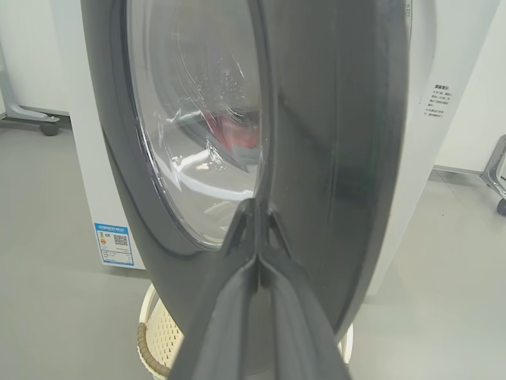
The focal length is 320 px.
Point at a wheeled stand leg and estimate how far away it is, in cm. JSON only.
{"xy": [505, 208], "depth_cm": 95.9}
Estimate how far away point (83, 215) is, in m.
0.75
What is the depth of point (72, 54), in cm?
42.4
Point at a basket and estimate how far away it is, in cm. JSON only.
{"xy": [158, 332], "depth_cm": 42.8}
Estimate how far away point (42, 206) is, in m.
0.76
